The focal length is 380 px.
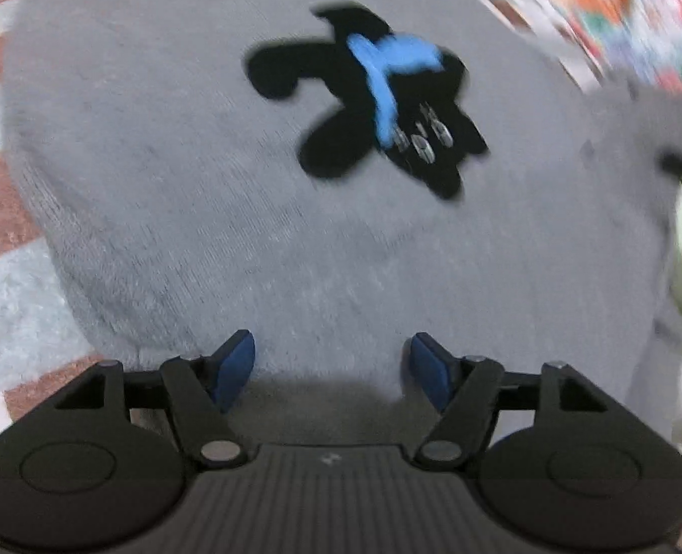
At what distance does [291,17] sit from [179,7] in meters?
0.080

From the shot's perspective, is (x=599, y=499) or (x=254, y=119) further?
(x=254, y=119)

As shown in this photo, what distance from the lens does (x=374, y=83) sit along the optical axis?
0.685ft

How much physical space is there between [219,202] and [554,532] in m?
0.156

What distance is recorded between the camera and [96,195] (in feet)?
0.441

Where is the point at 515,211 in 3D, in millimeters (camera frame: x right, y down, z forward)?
(108, -39, 212)

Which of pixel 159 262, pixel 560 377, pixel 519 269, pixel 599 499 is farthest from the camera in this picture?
pixel 519 269

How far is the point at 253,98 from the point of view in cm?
17.5

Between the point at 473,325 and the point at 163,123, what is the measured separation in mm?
179

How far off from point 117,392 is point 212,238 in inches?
3.29

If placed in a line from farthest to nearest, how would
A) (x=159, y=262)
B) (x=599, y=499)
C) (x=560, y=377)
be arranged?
(x=159, y=262), (x=560, y=377), (x=599, y=499)

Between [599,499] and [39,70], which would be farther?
[39,70]

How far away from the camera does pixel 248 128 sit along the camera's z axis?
16.8 centimetres

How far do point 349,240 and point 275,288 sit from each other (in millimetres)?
41

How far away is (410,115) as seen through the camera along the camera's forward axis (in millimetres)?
209

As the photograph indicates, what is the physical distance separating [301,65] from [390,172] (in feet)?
0.280

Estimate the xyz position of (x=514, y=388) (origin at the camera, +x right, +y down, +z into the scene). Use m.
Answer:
(0.048, 0.031, 0.094)

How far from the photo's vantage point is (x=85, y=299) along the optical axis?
0.124 metres

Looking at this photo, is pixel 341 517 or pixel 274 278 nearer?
pixel 341 517

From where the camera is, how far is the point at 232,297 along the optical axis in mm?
144

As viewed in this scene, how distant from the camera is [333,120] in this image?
0.187 meters

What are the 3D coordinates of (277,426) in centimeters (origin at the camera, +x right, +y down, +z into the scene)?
(-2.4, 5.8, 13.6)

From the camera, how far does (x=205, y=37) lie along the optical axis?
183 mm
